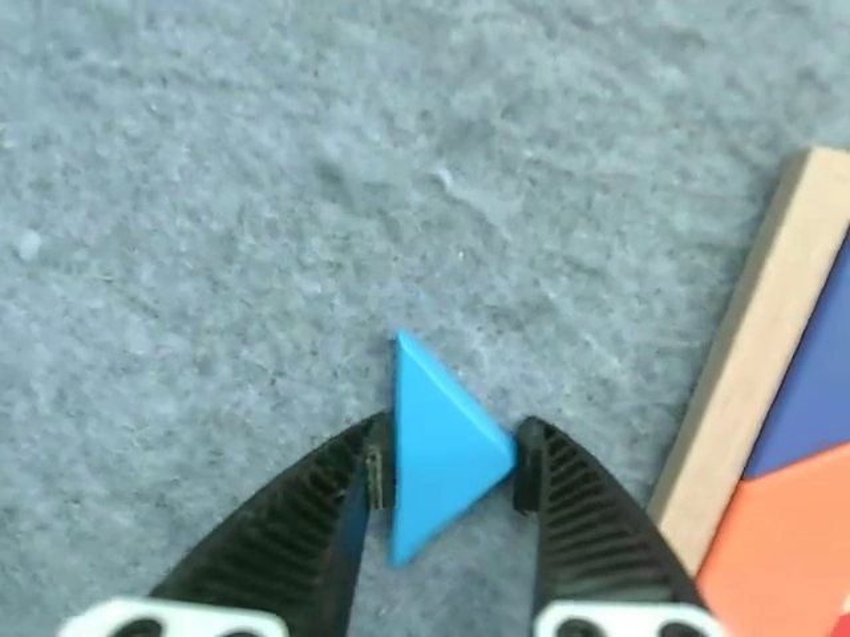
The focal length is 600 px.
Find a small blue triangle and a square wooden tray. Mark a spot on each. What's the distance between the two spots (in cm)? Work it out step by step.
Small blue triangle: pixel (437, 453), depth ≈ 11.2 cm
Square wooden tray: pixel (744, 385), depth ≈ 10.6 cm
Gap across the image ≈ 5.6 cm
Depth gap = 11.2 − 10.6 = 0.6 cm
Distance = √(gap across the image² + depth gap²) = √(5.6² + 0.6²) = 5.6 cm
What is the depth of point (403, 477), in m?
0.113
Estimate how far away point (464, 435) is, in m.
0.111
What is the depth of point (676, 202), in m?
0.112
